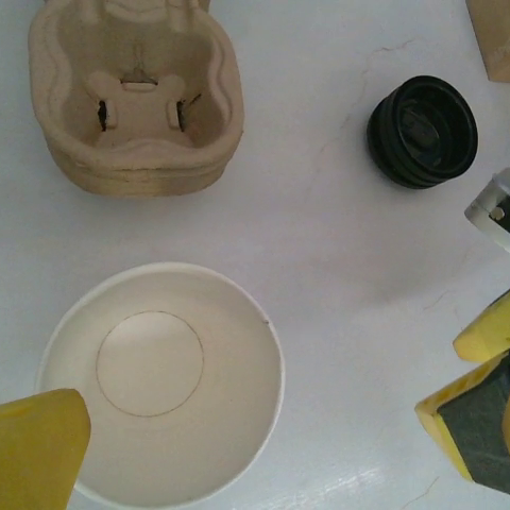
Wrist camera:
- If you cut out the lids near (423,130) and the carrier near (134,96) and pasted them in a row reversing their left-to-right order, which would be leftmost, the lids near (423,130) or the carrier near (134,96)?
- the lids
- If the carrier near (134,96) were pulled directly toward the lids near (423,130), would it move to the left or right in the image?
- right
